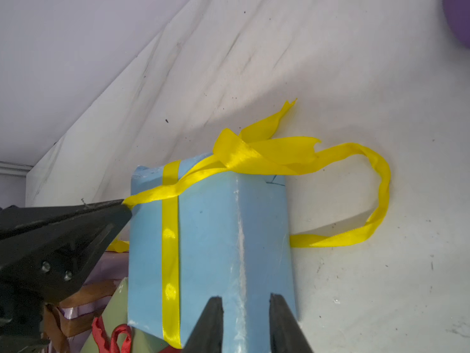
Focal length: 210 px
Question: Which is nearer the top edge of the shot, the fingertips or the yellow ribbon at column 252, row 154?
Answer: The yellow ribbon at column 252, row 154 is closer to the top edge than the fingertips.

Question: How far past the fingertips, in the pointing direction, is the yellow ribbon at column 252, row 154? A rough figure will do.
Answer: 7 cm.

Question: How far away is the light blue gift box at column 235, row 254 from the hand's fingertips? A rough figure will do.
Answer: The light blue gift box at column 235, row 254 is 4 cm away.

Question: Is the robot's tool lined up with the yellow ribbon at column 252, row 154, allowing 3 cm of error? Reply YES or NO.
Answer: NO

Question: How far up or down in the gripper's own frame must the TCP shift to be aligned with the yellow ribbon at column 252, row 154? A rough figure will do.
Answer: The gripper's vertical error to the yellow ribbon at column 252, row 154, expressed in its own frame, is 4 cm up.

